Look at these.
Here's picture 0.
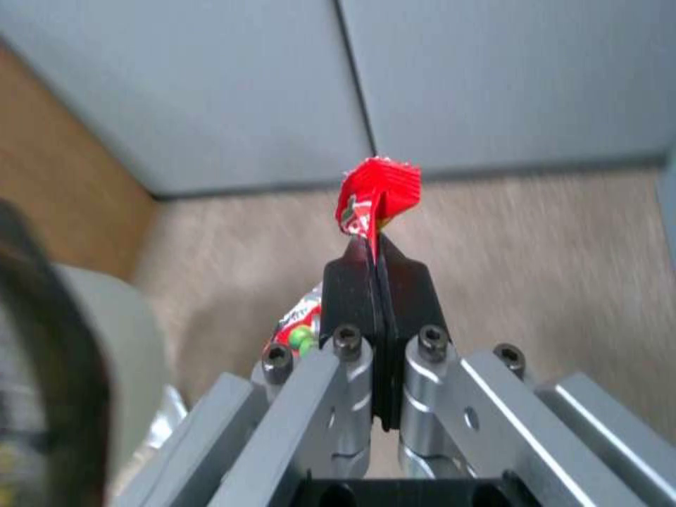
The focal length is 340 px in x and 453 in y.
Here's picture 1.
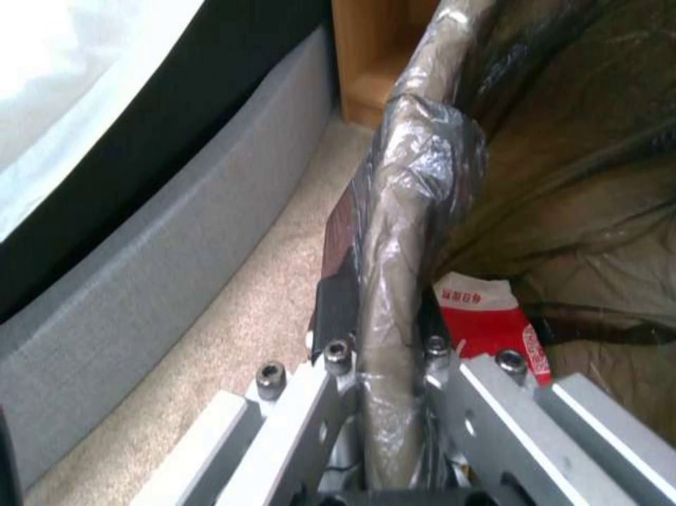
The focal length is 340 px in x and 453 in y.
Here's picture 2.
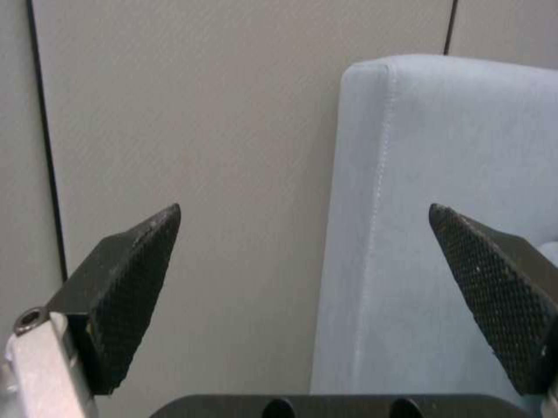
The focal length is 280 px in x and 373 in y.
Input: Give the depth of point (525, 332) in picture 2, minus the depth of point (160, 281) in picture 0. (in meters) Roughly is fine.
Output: -0.59 meters.
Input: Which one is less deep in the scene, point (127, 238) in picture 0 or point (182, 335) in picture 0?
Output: Point (182, 335) in picture 0.
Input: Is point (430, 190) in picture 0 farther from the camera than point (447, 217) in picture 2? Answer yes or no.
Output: Yes.
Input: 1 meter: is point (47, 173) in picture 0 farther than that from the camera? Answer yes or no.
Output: No.
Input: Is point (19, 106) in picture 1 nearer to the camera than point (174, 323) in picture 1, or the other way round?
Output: Point (19, 106) in picture 1.
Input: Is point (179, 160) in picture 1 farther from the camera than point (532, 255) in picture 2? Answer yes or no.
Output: Yes.
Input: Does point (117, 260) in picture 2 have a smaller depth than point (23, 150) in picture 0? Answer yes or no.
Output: Yes.
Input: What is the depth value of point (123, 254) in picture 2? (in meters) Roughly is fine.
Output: 0.08 meters.
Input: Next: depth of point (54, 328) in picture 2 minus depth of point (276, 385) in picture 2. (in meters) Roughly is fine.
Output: -0.36 meters.
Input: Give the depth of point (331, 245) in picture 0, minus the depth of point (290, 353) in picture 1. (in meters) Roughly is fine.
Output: 0.08 meters.
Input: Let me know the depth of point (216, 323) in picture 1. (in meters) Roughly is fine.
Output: 0.55 meters.
